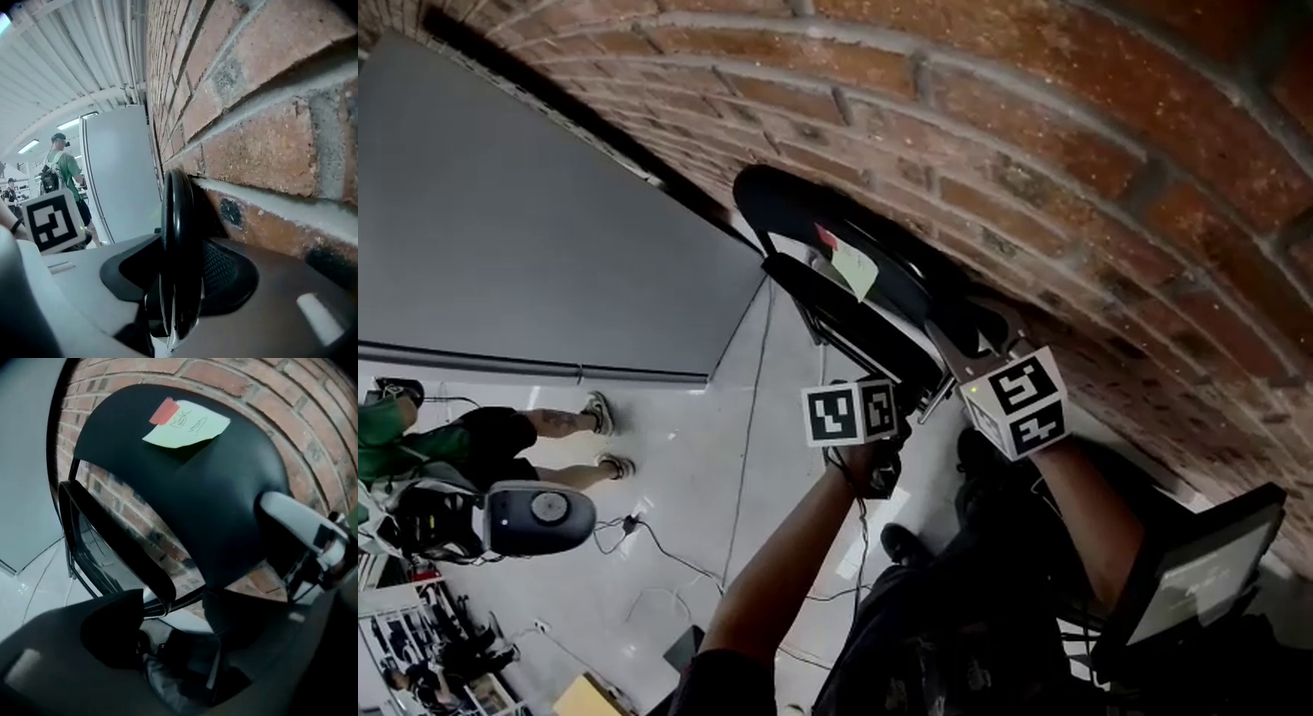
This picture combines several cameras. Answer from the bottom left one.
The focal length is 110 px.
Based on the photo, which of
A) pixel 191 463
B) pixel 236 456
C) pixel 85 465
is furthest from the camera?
pixel 85 465

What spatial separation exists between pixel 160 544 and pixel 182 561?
0.074 m

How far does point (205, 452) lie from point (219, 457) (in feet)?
0.056

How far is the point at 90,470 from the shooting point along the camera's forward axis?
8.80 inches

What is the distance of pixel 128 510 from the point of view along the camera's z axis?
250 mm

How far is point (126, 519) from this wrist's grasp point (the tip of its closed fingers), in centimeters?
24.2

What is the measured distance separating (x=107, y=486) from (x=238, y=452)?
297 millimetres

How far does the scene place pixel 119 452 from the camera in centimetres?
13.4

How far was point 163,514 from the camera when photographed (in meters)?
0.173

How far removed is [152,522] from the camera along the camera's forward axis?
0.786ft

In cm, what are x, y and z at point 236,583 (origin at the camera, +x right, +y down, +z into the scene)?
(15.4, 12.3, 25.1)

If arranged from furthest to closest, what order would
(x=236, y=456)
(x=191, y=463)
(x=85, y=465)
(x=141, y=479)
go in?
1. (x=85, y=465)
2. (x=141, y=479)
3. (x=191, y=463)
4. (x=236, y=456)

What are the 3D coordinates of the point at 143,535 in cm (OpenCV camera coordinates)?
(-9.6, -0.3, 27.8)

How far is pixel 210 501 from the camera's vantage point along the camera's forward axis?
0.445 ft

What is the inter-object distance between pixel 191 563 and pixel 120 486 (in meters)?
0.256

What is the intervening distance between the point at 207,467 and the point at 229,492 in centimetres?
4.1

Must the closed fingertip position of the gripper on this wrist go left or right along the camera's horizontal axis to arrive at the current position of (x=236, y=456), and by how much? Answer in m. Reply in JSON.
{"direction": "right", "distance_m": 0.066}

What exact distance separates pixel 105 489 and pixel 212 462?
0.917ft

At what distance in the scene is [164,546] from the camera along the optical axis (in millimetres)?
267

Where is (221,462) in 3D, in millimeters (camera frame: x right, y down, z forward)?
(51, -89, 106)

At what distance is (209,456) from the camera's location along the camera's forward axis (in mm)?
107

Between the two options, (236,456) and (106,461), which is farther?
(106,461)

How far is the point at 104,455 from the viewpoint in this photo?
0.479 feet

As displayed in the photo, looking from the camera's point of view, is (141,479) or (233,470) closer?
(233,470)

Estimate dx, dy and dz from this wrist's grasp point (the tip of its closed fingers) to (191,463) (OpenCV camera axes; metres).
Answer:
(0.015, -0.146, 0.007)

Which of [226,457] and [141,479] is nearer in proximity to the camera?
[226,457]
